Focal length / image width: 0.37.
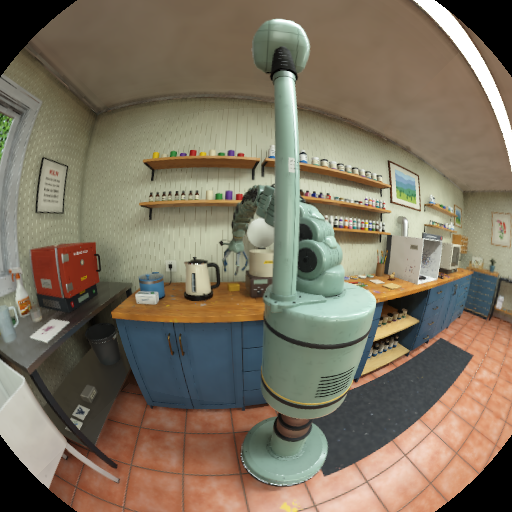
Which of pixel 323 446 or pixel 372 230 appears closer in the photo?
pixel 323 446

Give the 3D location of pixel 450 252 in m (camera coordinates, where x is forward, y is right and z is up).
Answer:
(1.463, 2.457, 0.044)

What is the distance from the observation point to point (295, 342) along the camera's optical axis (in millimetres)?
348

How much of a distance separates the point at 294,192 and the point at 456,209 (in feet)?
13.724

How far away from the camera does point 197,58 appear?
69.5cm

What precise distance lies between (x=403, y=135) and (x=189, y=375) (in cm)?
291.9

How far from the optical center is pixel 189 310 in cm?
89.0

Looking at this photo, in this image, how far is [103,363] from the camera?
94.2 centimetres

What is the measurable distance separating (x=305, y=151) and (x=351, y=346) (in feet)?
4.987

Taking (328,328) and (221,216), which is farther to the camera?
(221,216)

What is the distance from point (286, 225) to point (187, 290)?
2.810ft

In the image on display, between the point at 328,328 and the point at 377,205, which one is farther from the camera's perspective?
the point at 377,205

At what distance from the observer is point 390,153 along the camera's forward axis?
5.111 feet

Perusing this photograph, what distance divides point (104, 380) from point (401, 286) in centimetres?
237.1

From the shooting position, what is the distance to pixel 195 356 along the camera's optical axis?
89.6 cm

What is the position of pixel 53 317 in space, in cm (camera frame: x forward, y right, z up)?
(52.4, -104.8, -31.8)

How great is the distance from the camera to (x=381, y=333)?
1256 millimetres

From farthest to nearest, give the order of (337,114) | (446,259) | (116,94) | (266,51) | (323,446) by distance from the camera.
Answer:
1. (446,259)
2. (337,114)
3. (116,94)
4. (323,446)
5. (266,51)

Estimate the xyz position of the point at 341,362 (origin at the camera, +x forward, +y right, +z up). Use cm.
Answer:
(33.1, 18.4, -22.9)

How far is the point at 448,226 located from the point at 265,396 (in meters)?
3.469

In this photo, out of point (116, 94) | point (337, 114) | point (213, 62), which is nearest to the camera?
point (213, 62)

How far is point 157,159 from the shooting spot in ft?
3.309

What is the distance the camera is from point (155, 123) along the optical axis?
3.650 ft
